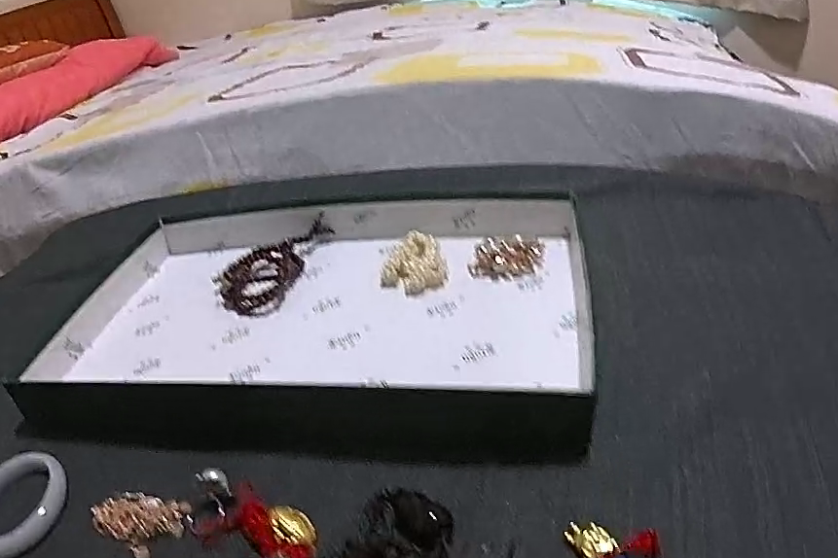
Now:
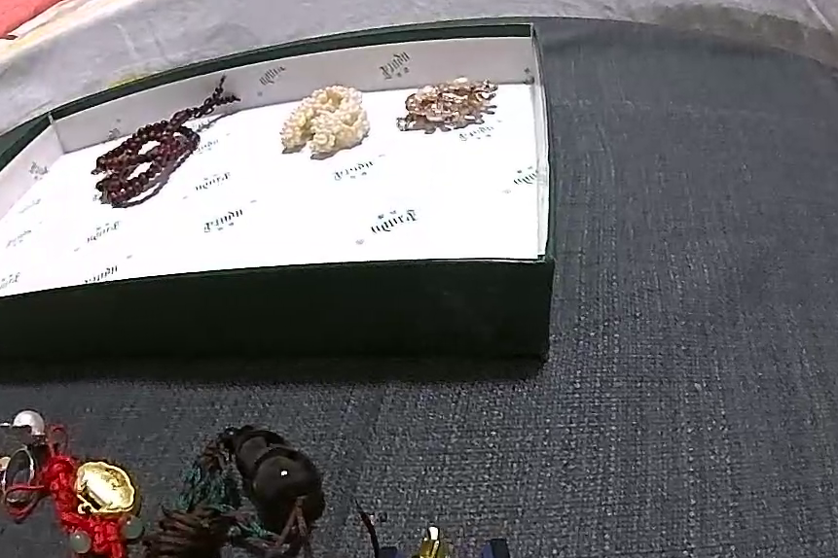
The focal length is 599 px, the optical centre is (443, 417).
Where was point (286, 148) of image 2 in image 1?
[384, 283]
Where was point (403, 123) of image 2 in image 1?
[474, 270]
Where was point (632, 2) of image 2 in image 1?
[647, 152]
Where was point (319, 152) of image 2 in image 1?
[412, 289]
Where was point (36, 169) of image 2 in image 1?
[149, 267]
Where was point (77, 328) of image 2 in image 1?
[254, 413]
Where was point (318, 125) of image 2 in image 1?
[410, 268]
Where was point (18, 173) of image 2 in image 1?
[133, 269]
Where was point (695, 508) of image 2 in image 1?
[681, 541]
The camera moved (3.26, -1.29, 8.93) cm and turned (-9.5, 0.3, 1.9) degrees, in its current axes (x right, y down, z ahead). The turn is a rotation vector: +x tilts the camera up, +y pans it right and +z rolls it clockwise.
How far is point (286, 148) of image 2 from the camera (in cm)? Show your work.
Same point in image 1: (384, 283)
Lens distortion: too large to triangulate
Depth ~ 26.2 cm
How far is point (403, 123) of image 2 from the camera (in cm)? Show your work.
Same point in image 1: (474, 270)
Lens distortion: too large to triangulate
Depth ~ 26.2 cm
